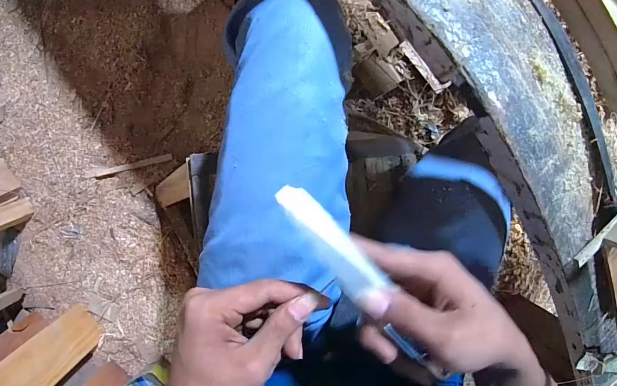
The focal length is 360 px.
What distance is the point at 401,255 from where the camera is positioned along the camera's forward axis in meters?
0.224

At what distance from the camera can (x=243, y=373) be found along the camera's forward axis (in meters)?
0.202

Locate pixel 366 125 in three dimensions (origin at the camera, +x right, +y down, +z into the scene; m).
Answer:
(0.131, -0.152, 0.792)

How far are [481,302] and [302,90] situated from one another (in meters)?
0.231

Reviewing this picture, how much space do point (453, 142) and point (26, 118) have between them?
1.078 metres

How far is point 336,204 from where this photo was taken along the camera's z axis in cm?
36.5

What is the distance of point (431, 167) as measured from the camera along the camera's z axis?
0.521 metres

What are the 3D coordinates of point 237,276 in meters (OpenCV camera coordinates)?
(-0.066, 0.079, 0.328)

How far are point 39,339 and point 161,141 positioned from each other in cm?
59.1

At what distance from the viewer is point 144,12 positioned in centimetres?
79.2

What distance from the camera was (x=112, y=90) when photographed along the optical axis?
2.630 feet

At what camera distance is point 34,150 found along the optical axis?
78.7 cm

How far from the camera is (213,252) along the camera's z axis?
342 millimetres

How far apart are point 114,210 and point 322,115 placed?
0.685 m

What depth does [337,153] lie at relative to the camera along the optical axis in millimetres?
349

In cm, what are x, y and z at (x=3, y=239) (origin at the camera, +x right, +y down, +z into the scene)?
(-86.6, 12.5, 74.0)
